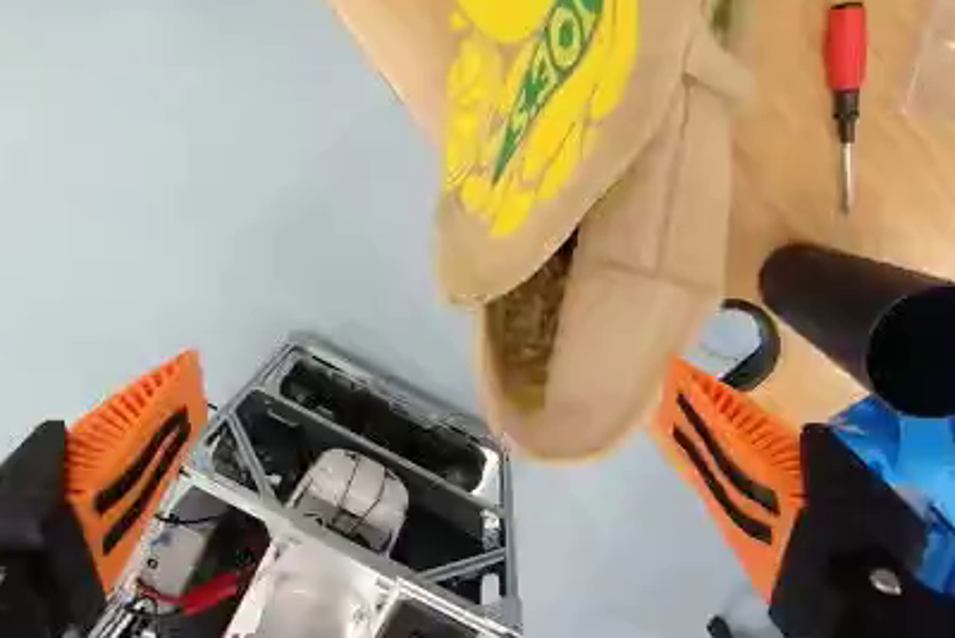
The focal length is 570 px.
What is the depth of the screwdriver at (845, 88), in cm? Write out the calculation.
Real size ≈ 17.2 cm
Endpoints: (845, 3), (845, 211)
Size in the image = 211 - 3 = 208 px
Distance = focal length × real size / size in the image = 570 × 17.2 / 208 = 47.1 cm
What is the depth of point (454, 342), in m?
1.332
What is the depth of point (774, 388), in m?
0.537
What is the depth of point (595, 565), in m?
1.400
